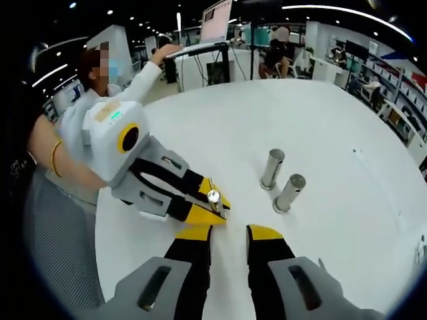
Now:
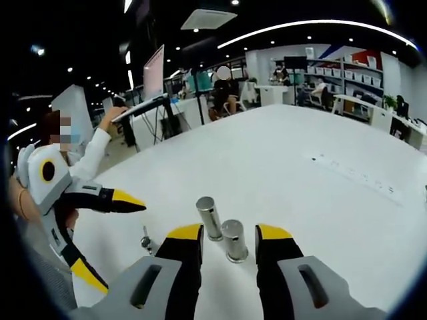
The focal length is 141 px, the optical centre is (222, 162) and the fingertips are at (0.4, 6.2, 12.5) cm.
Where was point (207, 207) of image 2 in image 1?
[278, 158]
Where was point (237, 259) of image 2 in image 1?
[282, 210]
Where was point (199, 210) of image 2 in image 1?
[269, 158]
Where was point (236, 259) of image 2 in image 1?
[281, 209]
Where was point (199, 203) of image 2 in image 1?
[272, 152]
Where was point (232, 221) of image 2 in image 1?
[298, 175]
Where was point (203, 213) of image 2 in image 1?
[271, 162]
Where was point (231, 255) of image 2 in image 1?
[277, 205]
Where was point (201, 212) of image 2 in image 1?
[271, 160]
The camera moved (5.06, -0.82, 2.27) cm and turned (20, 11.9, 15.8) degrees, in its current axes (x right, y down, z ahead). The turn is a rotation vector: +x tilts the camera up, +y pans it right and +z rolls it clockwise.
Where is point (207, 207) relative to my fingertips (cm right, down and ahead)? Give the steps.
In image 1: (278, 158)
Lens distortion: too large to triangulate
Depth by eye: about 13.6 cm
Right of the camera: about -1.6 cm
Down from the camera: about 4.6 cm
From the fingertips = (right, down, depth) - fingertips = (-1.6, 4.6, 13.6) - (0.4, 6.2, 12.5) = (-2.0, -1.6, 1.1) cm
Is that point where the fingertips would close? maybe
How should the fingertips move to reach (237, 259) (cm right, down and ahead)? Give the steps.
In image 1: (282, 210)
Lens distortion: too large to triangulate
Depth by eye: about 13.4 cm
Right of the camera: about 1.7 cm
Down from the camera: about 11.1 cm
From the fingertips = (right, down, depth) - fingertips = (1.7, 11.1, 13.4) - (0.4, 6.2, 12.5) = (1.3, 4.9, 0.9) cm
Is that point where the fingertips would close? no
